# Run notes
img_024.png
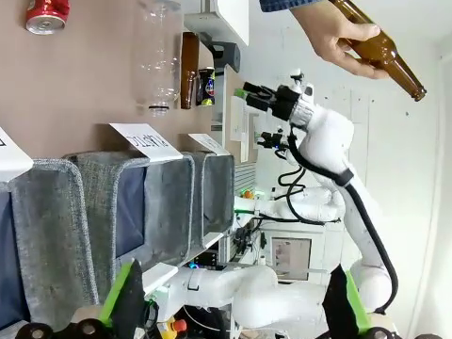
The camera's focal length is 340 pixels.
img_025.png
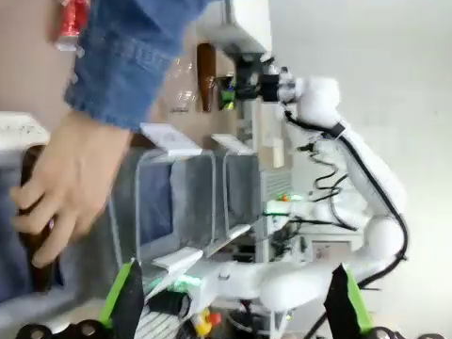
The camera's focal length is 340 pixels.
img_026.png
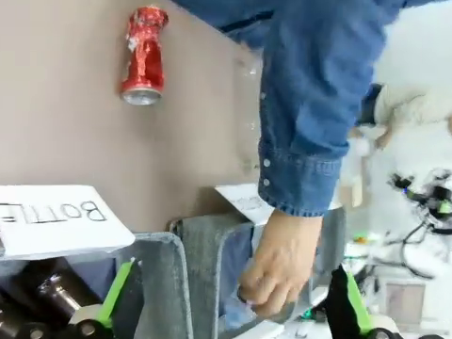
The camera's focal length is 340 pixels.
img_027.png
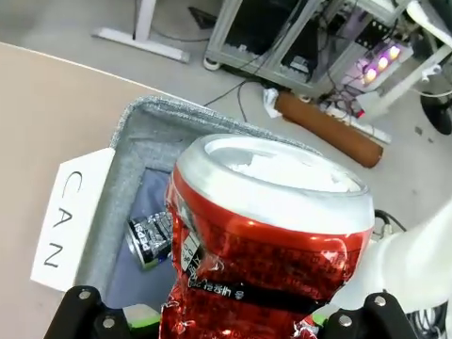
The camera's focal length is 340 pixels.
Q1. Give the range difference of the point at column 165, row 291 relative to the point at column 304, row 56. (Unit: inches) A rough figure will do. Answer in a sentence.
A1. My estimate is -47in.

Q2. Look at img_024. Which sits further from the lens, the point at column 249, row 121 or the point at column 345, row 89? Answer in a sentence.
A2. The farther one is the point at column 345, row 89.

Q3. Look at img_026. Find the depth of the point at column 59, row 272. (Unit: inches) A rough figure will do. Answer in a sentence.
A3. It's roughly 11in from the lens.

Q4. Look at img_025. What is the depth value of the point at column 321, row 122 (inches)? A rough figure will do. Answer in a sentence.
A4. It's about 35in away.

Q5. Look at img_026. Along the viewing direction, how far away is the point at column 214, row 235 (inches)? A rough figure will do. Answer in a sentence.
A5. It's roughly 17in from the lens.

